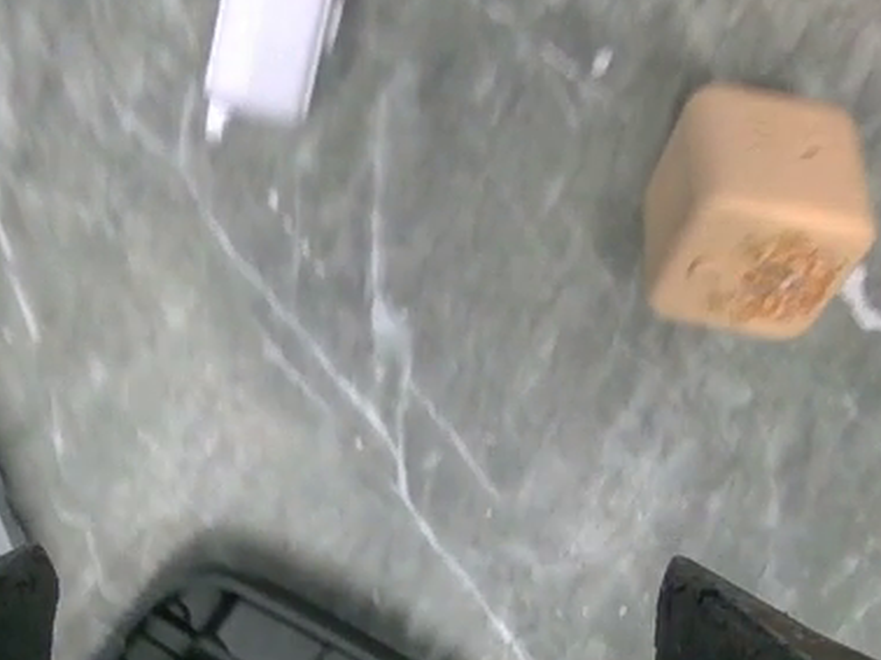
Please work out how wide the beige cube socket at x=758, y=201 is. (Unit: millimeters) 75mm
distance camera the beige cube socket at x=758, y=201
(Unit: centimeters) 29.9cm
